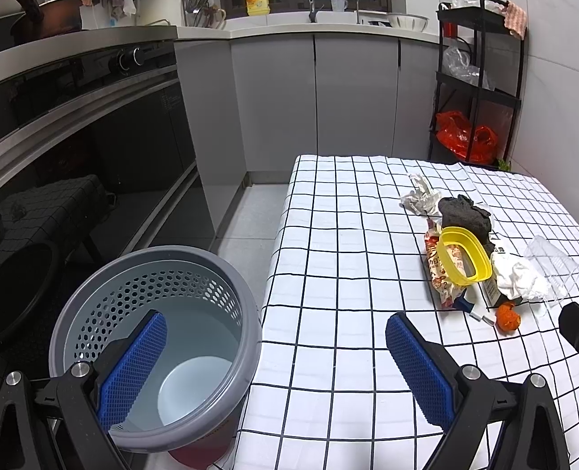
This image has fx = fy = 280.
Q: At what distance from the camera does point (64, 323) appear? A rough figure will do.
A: 24 centimeters
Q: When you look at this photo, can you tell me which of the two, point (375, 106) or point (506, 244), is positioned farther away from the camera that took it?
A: point (375, 106)
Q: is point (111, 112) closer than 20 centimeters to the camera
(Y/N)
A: N
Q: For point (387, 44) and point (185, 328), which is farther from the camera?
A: point (387, 44)
